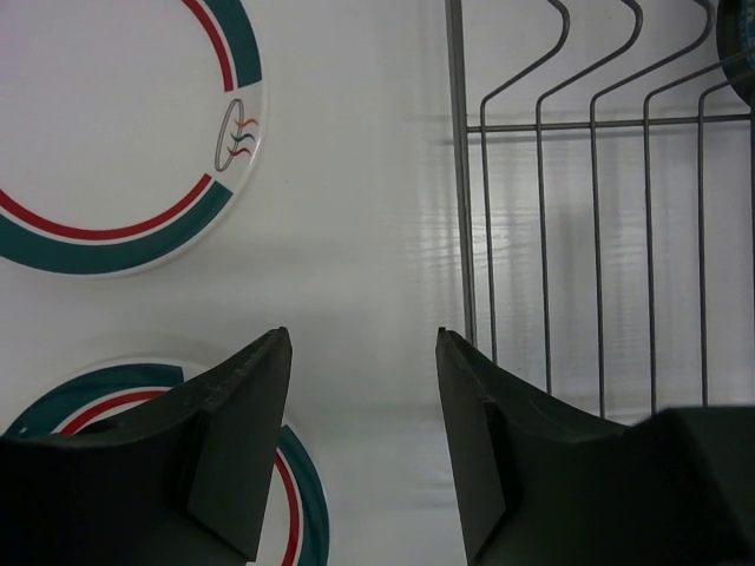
Is the gripper's right side, from the camera's view, the side facing the oval emblem at (241, 132)?
a) no
b) yes
Answer:
a
From the camera's view, which side of the oval emblem at (241, 132), right or left, is farther from the gripper?
a) left
b) right
Answer:
a
